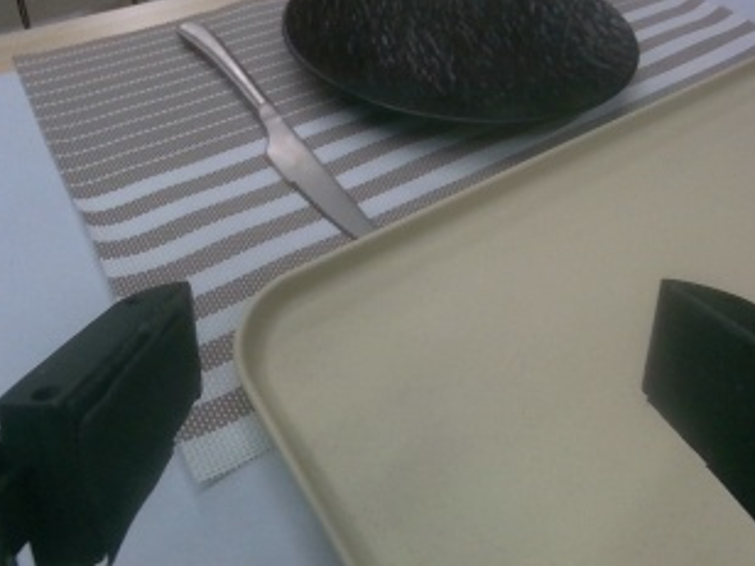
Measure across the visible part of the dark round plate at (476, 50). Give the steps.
Real size ≈ 19.5 cm
Opposite edges: (292, 50), (638, 50)
Size in the image = 638 - 292 = 346 px
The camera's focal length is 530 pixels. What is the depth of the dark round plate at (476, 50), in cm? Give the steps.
Distance from the camera = focal length × real size / size in the image = 530 × 19.5 / 346 = 29.9 cm
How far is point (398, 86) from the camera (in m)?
0.289
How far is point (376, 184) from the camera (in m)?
0.257
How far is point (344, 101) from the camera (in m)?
0.300
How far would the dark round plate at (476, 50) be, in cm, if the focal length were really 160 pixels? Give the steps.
Distance from the camera = focal length × real size / size in the image = 160 × 19.5 / 346 = 9.0 cm
